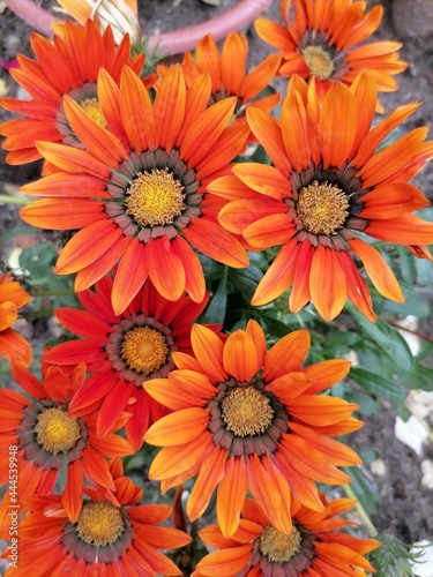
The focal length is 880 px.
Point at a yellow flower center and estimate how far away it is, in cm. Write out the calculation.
Position in the image: (155, 197)
Edges: (126, 211), (181, 185)
Size in the image = sqrt((181 - 126)^2 + (211 - 185)^2) = 61 px
Real size: about 2.1 cm
Depth = focal length * real size / size in the image = 880 * 2.1 / 61 = 30.3 cm
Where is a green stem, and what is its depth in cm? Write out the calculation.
Position in the image: (360, 511)
Edges: (345, 485), (375, 536)
Size in the image = sqrt((375 - 345)^2 + (536 - 485)^2) = 59 px
Real size: about 2.3 cm
Depth = focal length * real size / size in the image = 880 * 2.3 / 59 = 34.3 cm
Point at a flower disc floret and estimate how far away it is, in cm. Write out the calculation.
Position in the image: (99, 524)
Edges: (75, 529), (122, 519)
Size in the image = sqrt((122 - 75)^2 + (529 - 519)^2) = 48 px
Real size: about 1.7 cm
Depth = focal length * real size / size in the image = 880 * 1.7 / 48 = 31.2 cm
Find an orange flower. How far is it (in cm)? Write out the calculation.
Position in the image: (141, 187)
Edges: (116, 312), (178, 65)
Size in the image = sqrt((178 - 116)^2 + (312 - 65)^2) = 255 px
Real size: about 8.1 cm
Depth = focal length * real size / size in the image = 880 * 8.1 / 255 = 28.0 cm
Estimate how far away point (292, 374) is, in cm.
27.3
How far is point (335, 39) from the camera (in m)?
0.352
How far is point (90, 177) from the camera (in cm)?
28.3
